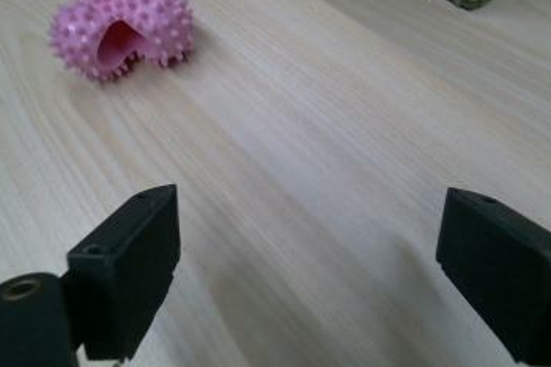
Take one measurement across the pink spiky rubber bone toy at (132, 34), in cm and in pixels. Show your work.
Actual size ≈ 5.6 cm
Endpoints: (49, 34), (191, 34)
Size in the image = 191 - 49 = 142 px
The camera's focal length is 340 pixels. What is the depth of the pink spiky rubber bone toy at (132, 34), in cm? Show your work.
Distance = focal length · actual size / size in the image = 340 · 5.6 / 142 = 13.4 cm
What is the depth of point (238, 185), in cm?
13.2
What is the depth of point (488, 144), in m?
0.132
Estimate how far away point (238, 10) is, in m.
0.171
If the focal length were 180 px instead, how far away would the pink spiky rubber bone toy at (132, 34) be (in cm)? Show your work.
Distance = focal length · actual size / size in the image = 180 · 5.6 / 142 = 7.1 cm
